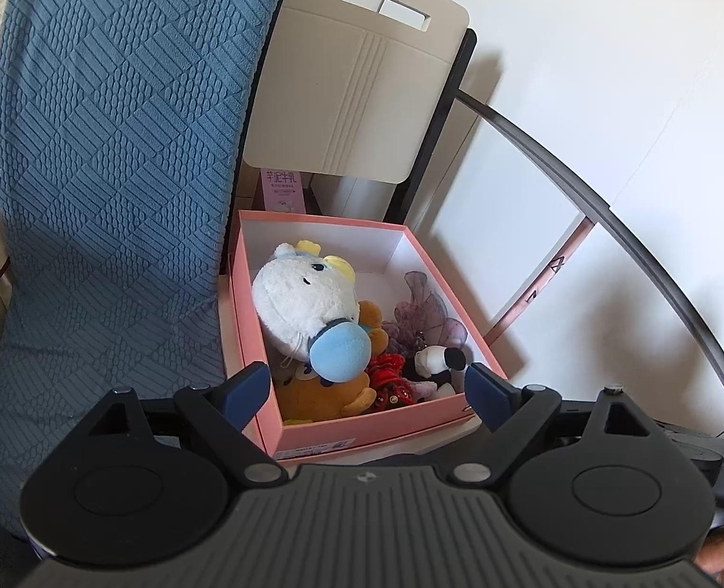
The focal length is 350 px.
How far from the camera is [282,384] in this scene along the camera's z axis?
36.3cm

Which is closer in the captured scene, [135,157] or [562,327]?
[135,157]

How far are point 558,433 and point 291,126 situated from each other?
0.466 m

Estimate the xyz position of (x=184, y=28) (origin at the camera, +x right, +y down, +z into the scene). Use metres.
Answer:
(-0.184, -0.271, 0.254)

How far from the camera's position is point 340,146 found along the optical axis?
48.4 cm

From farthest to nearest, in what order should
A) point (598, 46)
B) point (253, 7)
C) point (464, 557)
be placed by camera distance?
point (598, 46), point (253, 7), point (464, 557)

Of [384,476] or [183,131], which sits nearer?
[384,476]

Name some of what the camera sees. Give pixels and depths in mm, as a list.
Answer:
- dark curved rail [605,210]: 385 mm
- blue snout [341,352]: 328 mm
- orange plush [321,395]: 354 mm
- small panda [440,359]: 449 mm
- pink box [369,425]: 321 mm
- blue textured cushion [108,200]: 346 mm

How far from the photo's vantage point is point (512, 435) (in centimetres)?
7.2

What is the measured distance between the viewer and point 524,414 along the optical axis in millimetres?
80

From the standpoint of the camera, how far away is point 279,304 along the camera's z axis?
33.8 cm

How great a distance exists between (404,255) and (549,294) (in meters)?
0.235

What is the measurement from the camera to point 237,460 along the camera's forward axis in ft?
0.215

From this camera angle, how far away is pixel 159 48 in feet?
0.844

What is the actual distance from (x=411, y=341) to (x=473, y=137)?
395 mm

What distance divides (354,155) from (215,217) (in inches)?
8.80

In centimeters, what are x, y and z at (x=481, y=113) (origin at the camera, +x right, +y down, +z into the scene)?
(22.0, -33.8, 57.7)

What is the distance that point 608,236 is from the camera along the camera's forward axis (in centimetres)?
37.3
